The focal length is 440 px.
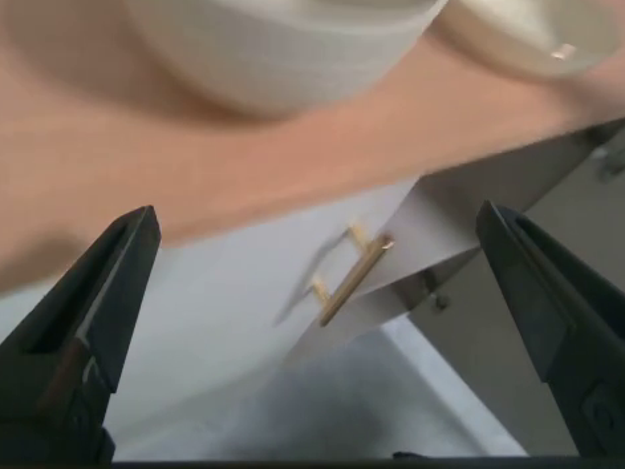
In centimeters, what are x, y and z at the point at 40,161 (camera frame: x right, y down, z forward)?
(-10.8, -2.9, 16.6)

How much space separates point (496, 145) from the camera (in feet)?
0.89

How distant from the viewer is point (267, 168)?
0.20 m

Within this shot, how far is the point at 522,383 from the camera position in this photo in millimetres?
827

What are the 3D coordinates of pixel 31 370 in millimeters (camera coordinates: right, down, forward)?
(-48, 23, 71)

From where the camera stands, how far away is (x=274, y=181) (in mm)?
202

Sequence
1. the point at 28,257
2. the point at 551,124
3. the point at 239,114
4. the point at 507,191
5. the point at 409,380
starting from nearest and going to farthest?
the point at 28,257, the point at 239,114, the point at 551,124, the point at 507,191, the point at 409,380

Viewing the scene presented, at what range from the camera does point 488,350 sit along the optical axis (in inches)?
33.65

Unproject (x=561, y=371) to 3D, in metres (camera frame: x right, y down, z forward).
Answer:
(0.054, 0.030, 0.096)

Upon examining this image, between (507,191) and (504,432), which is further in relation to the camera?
(504,432)

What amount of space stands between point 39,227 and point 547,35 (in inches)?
14.91

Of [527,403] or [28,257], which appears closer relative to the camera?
[28,257]

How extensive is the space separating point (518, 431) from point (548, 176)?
1.745ft

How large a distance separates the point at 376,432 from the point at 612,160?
2.124 feet

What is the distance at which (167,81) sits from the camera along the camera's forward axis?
0.682 feet

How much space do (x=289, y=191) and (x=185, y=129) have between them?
0.06 m

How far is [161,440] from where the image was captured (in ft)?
2.46

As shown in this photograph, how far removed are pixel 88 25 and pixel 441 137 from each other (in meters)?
0.20

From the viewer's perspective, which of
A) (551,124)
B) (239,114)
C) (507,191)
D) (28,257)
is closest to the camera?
(28,257)

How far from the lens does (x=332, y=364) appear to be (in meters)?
0.95

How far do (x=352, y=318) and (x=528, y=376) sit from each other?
34.8 centimetres

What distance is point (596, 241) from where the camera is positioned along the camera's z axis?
2.093ft

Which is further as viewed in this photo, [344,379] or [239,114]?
[344,379]
